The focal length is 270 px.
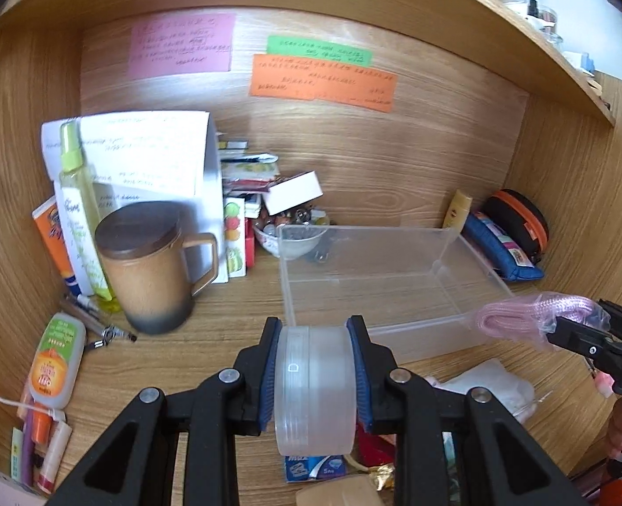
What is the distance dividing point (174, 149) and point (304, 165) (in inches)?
9.30

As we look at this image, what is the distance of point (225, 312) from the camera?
29.0 centimetres

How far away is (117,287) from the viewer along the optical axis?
8.03 inches

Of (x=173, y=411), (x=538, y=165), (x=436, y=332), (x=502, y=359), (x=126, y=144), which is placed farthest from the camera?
(x=538, y=165)

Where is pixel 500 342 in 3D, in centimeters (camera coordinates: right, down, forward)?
(25.5, 12.0, 28.6)

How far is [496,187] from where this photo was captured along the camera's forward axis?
47.7 centimetres

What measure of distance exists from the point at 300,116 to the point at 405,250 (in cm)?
23.8

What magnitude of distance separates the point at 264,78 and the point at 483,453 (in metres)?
0.395

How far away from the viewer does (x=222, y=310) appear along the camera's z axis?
0.292 meters

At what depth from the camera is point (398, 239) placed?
350 mm

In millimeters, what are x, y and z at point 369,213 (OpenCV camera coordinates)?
(101, -68, 460)

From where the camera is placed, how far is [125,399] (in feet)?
0.588

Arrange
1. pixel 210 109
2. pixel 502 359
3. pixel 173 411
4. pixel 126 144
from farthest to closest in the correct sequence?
pixel 210 109, pixel 502 359, pixel 126 144, pixel 173 411

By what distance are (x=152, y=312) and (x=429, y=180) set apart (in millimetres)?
468

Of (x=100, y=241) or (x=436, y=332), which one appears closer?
(x=100, y=241)

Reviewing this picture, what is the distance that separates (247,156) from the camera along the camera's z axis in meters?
0.295

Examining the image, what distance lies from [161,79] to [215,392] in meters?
0.376

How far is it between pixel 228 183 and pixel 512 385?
353 millimetres

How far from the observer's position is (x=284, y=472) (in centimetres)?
15.8

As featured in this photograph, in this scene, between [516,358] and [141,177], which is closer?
[141,177]

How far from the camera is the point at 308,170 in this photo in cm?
39.6

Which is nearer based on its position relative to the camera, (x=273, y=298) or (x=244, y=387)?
(x=244, y=387)

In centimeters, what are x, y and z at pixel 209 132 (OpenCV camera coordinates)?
(-8.4, -9.9, 19.7)
